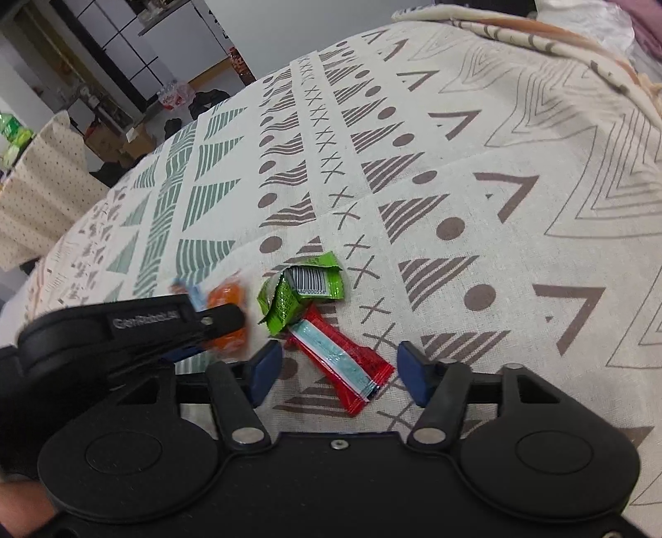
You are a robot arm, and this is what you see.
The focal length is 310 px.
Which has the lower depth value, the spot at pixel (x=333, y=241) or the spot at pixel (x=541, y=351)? The nearer one is the spot at pixel (x=541, y=351).
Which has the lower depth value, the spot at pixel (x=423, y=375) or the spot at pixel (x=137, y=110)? The nearer one is the spot at pixel (x=423, y=375).
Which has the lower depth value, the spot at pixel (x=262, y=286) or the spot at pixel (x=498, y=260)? The nearer one is the spot at pixel (x=498, y=260).
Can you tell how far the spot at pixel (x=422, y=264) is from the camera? It's about 172 millimeters away.
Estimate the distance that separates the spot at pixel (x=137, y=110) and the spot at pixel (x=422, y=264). I get 3510 millimeters.
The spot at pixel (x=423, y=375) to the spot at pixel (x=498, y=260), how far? Roughly 94 millimeters.
